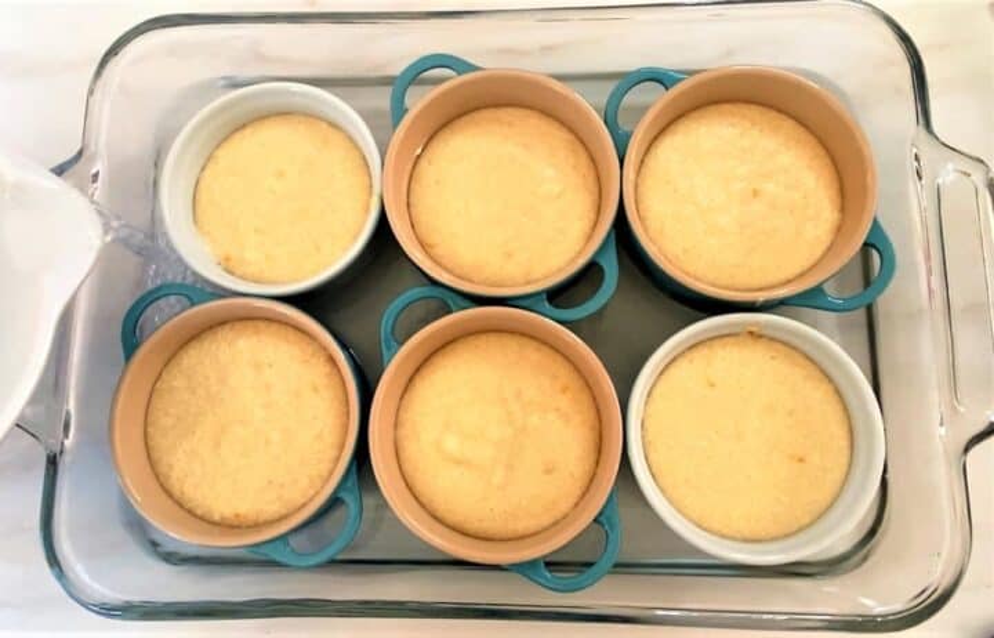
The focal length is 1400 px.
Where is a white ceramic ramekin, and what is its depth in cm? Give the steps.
Pixel: (860, 441)
Edges: (661, 347), (863, 515)
Size in the image = √((863 − 661)² + (515 − 347)²) = 263 px
Physical size ≈ 9.7 cm
Distance from the camera = focal length × physical size / size in the image = 1400 × 9.7 / 263 = 51.6 cm
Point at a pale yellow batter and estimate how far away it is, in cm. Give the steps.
Pixel: (747, 437)
Edges: (664, 370), (830, 503)
Size in the image = √((830 − 664)² + (503 − 370)²) = 213 px
Physical size ≈ 7.9 cm
Distance from the camera = focal length × physical size / size in the image = 1400 × 7.9 / 213 = 51.9 cm
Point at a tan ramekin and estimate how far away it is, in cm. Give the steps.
Pixel: (804, 113)
Edges: (627, 78), (892, 263)
Size in the image = √((892 − 627)² + (263 − 78)²) = 323 px
Physical size ≈ 12.4 cm
Distance from the camera = focal length × physical size / size in the image = 1400 × 12.4 / 323 = 53.7 cm
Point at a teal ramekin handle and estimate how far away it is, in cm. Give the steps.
Pixel: (862, 296)
Edges: (801, 307), (893, 250)
Size in the image = √((893 − 801)² + (307 − 250)²) = 108 px
Physical size ≈ 4.0 cm
Distance from the camera = focal length × physical size / size in the image = 1400 × 4.0 / 108 = 51.9 cm
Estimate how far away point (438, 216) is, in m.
0.55
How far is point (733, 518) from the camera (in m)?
0.52
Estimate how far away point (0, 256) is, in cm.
46.3
